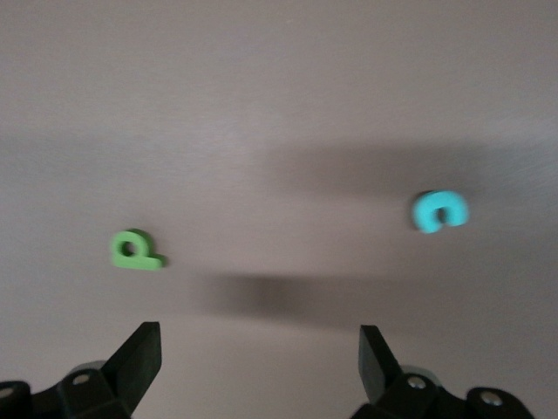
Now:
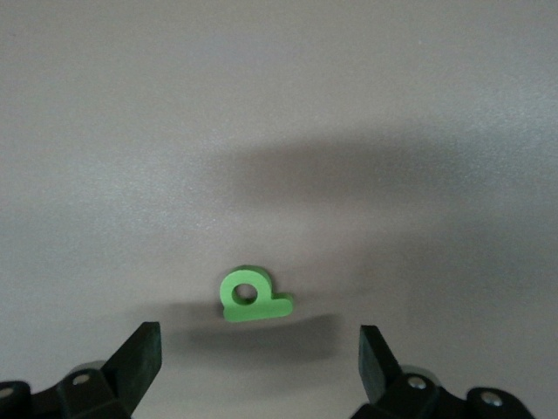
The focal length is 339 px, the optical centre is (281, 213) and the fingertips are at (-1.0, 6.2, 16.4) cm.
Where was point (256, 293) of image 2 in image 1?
[137, 250]
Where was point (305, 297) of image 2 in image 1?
[173, 260]
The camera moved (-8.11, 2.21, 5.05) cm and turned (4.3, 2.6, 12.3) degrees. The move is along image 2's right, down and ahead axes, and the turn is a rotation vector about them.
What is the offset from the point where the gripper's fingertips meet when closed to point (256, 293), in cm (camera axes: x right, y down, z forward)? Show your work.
Same point in image 1: (137, 250)
Lens distortion: small
With the camera's turn undone = (137, 250) rotated by (-4.3, -2.6, -12.3) degrees = (131, 310)
Disparity in x = 131 − 256 = -125 px
Pixels from centre = 131 − 281 = -150 px
Depth = (focal length × move right − pixels from centre × move ahead) ÷ disparity = (339 × (-8.11) − (-150) × 5.05) ÷ (-125) = (-2749.29 − (-757.5)) ÷ (-125) = -1991.79 ÷ (-125) = 15.9 cm
Right of the camera = (x − centre x) × depth ÷ focal length = (256 − 281) × 15.9 ÷ 339 = -1.2 cm
Down from the camera = (y − centre y) × depth ÷ focal length = (293 − 213) × 15.9 ÷ 339 = 3.8 cm
From the fingertips = (right, down, depth) − fingertips = (-1.2, 3.8, 15.9) − (-1.0, 6.2, 16.4) = (-0.2, -2.4, -0.5) cm
If I closed now, would that point be between the fingertips? no
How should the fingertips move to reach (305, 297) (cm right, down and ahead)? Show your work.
Same point in image 1: (173, 260)
Lens distortion: small
With the camera's turn undone = (173, 260) rotated by (-4.3, -2.6, -12.3) degrees = (170, 311)
Disparity in x = 170 − 305 = -135 px
Pixels from centre = 170 − 281 = -111 px
Depth = (focal length × move right − pixels from centre × move ahead) ÷ disparity = (339 × (-8.11) − (-111) × 5.05) ÷ (-135) = (-2749.29 − (-560.55)) ÷ (-135) = -2188.74 ÷ (-135) = 16.2 cm
Right of the camera = (x − centre x) × depth ÷ focal length = (305 − 281) × 16.2 ÷ 339 = 1.1 cm
Down from the camera = (y − centre y) × depth ÷ focal length = (297 − 213) × 16.2 ÷ 339 = 4.0 cm
From the fingertips = (right, down, depth) − fingertips = (1.1, 4.0, 16.2) − (-1.0, 6.2, 16.4) = (2.1, -2.2, -0.2) cm
If I closed now, would that point be between the fingertips? no
